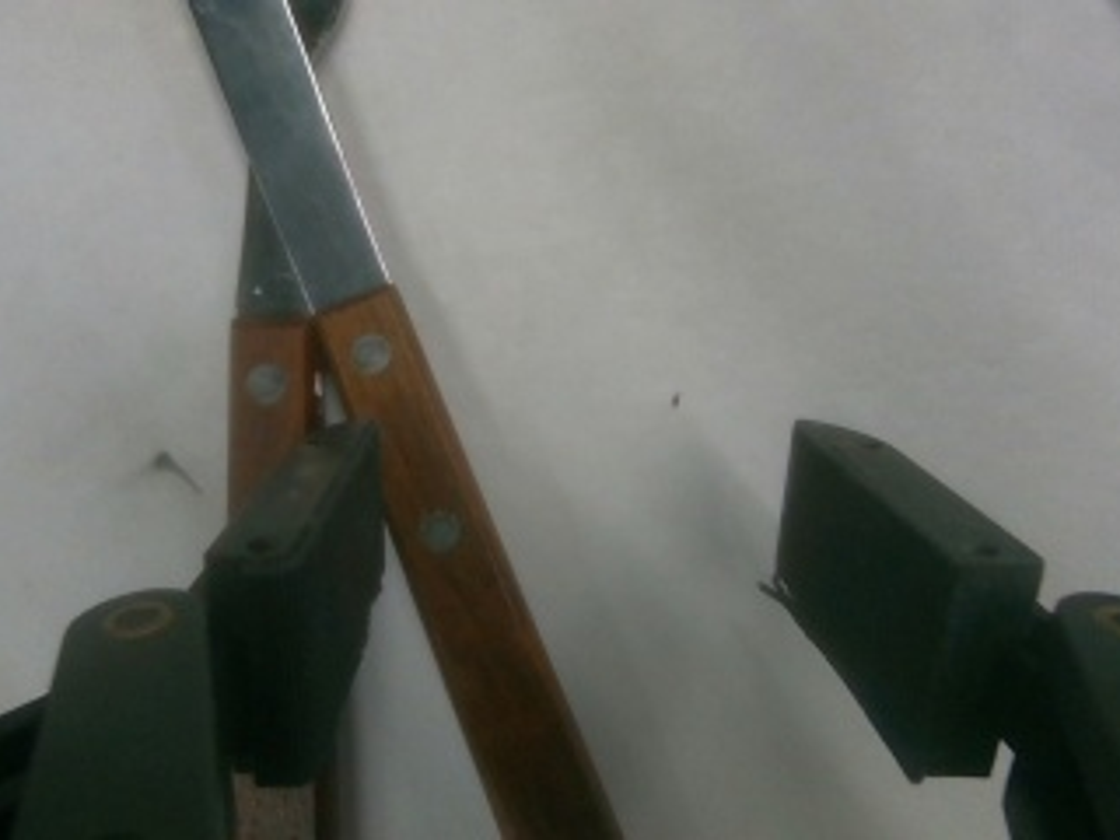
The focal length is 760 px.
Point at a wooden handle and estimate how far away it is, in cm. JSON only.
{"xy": [533, 761], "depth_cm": 11.1}
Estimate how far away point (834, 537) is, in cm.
8.6
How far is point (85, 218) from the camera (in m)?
0.126
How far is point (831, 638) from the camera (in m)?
0.086
